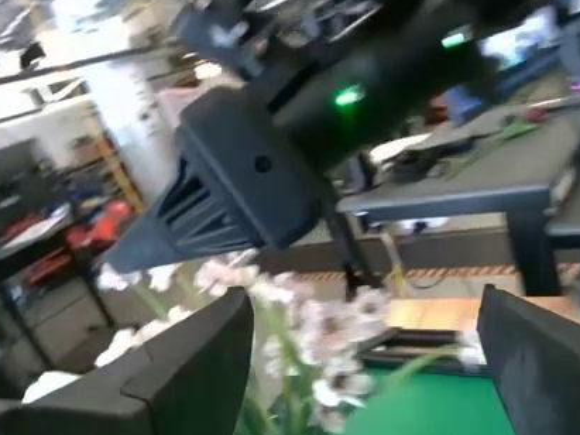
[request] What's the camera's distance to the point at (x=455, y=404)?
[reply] 0.54 m
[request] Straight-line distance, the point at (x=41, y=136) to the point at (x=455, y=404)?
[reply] 5.54 m
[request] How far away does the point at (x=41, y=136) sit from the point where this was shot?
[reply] 5.14 m
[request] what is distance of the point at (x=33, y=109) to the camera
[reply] 5.13 m
